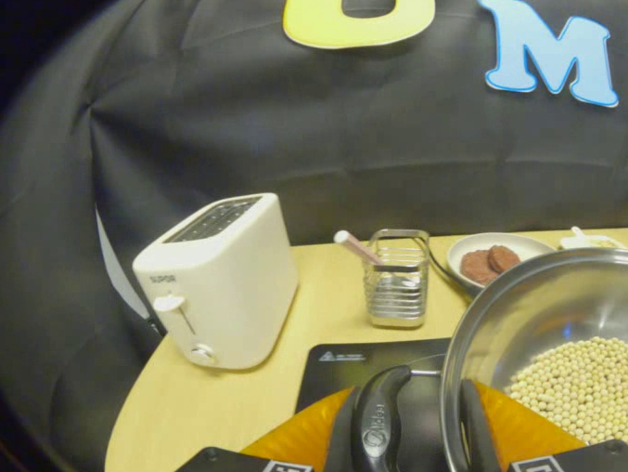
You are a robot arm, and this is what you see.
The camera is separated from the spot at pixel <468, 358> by 12.8 centimetres.
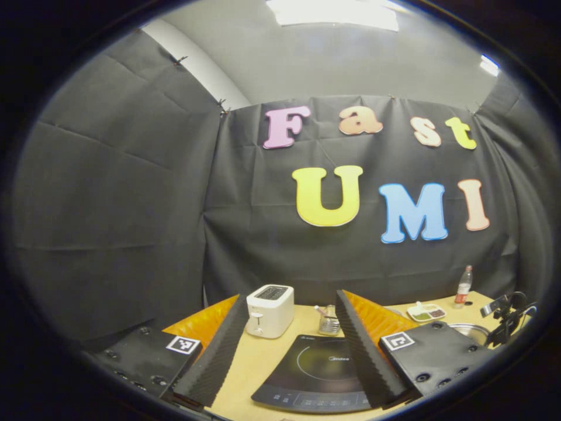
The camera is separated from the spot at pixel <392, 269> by 72.3 centimetres.
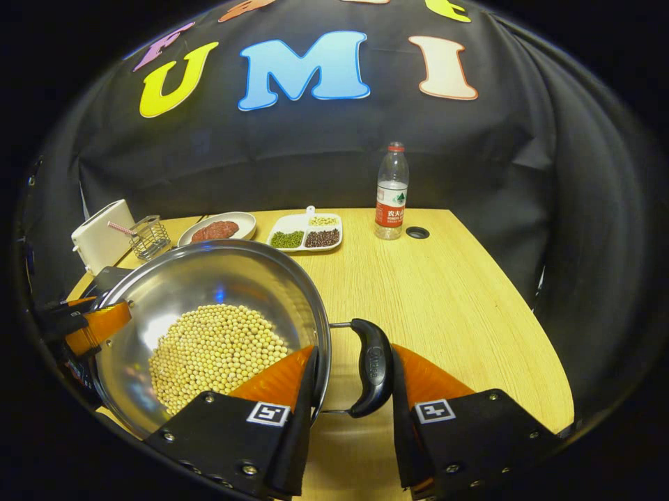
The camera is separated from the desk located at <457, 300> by 30.6 centimetres.
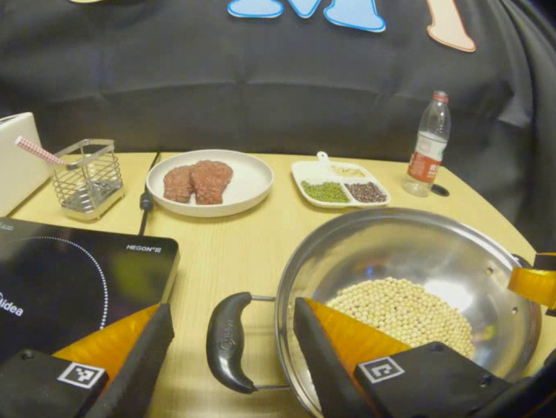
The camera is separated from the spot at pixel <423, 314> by 22.2 centimetres.
